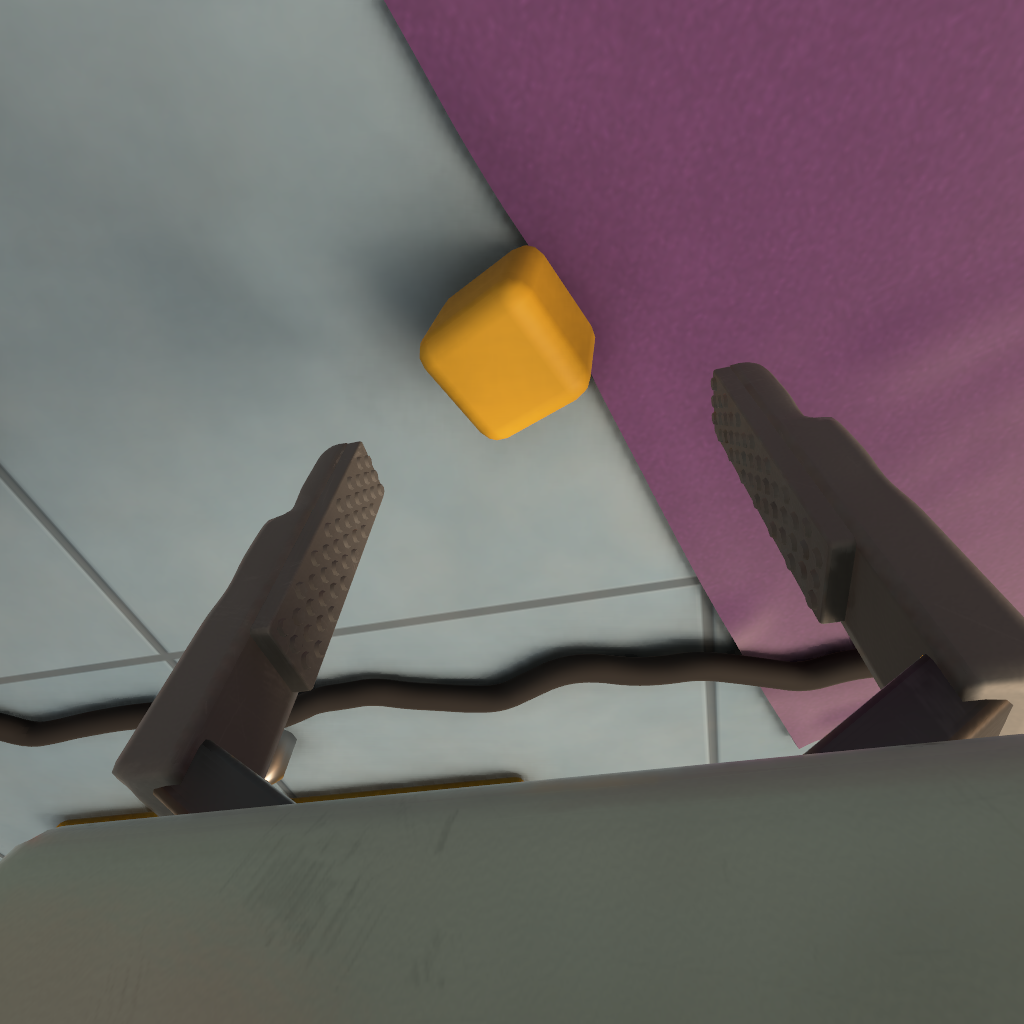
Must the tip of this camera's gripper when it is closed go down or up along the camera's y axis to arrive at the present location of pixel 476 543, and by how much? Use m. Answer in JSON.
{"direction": "down", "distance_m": 0.030}

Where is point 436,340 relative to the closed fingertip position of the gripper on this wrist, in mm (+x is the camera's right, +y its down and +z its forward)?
(-23, -23, 1)

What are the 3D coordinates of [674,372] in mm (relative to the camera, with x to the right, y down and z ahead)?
(48, -41, 168)

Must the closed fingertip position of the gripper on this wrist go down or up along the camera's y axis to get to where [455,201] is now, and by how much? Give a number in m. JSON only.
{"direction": "up", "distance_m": 0.062}

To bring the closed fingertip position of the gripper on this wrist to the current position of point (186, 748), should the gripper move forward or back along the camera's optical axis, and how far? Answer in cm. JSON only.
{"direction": "back", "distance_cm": 6.2}

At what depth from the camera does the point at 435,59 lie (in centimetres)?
12.5

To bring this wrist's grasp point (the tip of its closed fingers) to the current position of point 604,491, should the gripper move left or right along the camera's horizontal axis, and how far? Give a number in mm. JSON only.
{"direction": "right", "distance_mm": 27}

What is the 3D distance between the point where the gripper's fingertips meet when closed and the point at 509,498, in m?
0.069

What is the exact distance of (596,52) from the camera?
125 millimetres

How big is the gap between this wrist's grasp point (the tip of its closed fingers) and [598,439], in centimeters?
5.8

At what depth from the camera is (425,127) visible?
13.7cm

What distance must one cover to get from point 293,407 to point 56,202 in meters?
0.076

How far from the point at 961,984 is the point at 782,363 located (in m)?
0.163

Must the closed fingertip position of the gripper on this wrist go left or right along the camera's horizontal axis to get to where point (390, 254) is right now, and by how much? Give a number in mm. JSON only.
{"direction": "left", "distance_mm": 39}

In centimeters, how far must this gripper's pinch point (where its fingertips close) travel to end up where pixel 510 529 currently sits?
8.0

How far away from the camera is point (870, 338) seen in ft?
0.524

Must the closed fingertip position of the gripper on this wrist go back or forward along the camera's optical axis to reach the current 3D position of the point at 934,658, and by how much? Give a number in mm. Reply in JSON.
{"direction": "back", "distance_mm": 74}

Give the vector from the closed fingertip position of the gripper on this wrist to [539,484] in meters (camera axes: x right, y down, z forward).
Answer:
(0.004, 0.008, 0.064)

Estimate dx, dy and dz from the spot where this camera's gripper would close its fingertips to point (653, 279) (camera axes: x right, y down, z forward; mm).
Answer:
(33, -45, 19)

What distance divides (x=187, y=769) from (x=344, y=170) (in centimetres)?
13.8
